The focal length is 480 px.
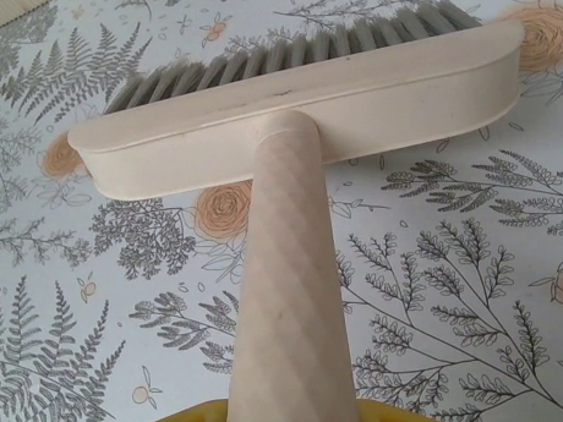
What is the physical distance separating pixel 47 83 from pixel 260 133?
0.309 metres

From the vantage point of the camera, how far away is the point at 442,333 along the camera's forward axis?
0.184 meters

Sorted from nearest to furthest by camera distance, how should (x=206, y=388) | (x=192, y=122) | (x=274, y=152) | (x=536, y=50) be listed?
(x=274, y=152) < (x=192, y=122) < (x=206, y=388) < (x=536, y=50)

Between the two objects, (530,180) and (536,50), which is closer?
(530,180)

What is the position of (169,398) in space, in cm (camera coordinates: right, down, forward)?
(-5.1, 8.6, 21.4)

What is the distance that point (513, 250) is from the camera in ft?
0.624

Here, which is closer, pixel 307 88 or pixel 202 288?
pixel 307 88

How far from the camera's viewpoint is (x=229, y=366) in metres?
0.211

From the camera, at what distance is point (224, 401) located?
0.287 ft

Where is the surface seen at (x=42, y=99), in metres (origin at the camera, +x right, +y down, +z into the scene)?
(-0.187, -0.087, 0.379)

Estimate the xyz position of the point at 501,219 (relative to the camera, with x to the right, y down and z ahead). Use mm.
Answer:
(92, 4, 198)

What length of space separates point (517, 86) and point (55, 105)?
1.078 ft

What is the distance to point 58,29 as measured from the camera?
0.423 meters

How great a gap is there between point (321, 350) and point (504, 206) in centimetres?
14.9

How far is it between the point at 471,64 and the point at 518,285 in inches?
3.55

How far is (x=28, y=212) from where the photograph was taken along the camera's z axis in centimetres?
31.8

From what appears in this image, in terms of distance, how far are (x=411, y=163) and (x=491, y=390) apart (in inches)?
4.21

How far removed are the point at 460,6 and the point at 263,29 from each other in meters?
0.121

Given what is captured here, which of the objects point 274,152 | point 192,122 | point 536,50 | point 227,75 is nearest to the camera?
point 274,152

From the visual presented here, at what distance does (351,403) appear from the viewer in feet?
0.257

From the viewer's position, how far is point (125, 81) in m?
0.348

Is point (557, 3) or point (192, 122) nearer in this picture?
point (192, 122)

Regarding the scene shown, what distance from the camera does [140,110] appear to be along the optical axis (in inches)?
6.62
